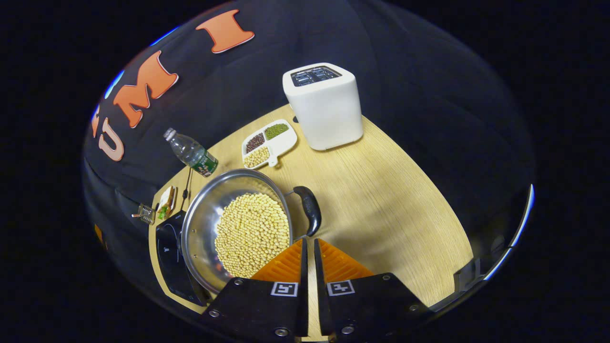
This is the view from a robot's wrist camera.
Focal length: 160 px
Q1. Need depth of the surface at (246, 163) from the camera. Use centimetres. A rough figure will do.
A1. 37 centimetres

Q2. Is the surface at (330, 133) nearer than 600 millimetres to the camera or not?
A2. yep

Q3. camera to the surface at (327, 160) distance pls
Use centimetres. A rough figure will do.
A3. 31 centimetres

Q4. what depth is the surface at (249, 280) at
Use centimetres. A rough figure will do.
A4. 6 centimetres

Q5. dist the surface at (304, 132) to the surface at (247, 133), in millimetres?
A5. 325 millimetres

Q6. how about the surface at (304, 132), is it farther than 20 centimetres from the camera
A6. yep

